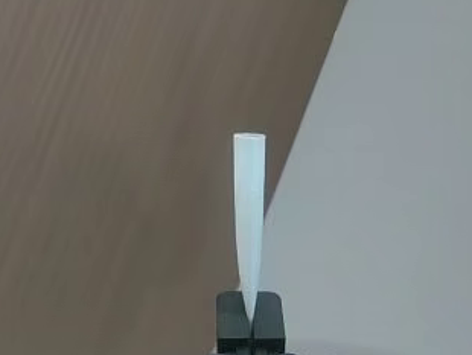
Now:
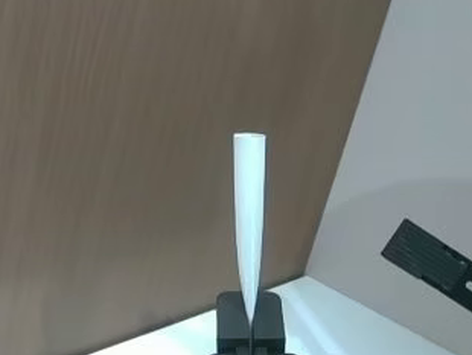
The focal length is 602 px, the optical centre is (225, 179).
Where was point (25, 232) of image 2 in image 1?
out of view
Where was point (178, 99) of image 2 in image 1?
[70, 261]
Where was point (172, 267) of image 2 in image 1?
out of view
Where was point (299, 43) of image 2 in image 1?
[195, 207]
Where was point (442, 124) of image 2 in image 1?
[325, 290]
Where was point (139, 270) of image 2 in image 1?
out of view
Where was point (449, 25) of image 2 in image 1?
[335, 198]
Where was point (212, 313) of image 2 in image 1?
out of view
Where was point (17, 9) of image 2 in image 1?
out of view
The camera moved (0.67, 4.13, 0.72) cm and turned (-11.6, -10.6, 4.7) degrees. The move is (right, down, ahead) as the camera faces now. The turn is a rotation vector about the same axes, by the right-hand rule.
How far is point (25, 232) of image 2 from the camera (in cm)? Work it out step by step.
Match in image 1: out of view, so can't triangulate
Depth by eye ≈ 46.4 cm
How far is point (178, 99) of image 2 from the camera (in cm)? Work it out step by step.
Match in image 1: (70, 261)
Lens distortion: small
Corrected for the turn = (70, 261) rotated by (11.6, 10.6, -4.7) degrees = (188, 145)
Shift in y = 145 - 99 = 46 px
Pixels from centre = 145 - 179 = -34 px
Depth = (focal length * move down - pixels from centre * move ahead) / shift = (602 * 4.13 - (-34) * 0.72) / 46 = (2486.26 - (-24.48)) / 46 = 2510.74 / 46 = 54.6 cm
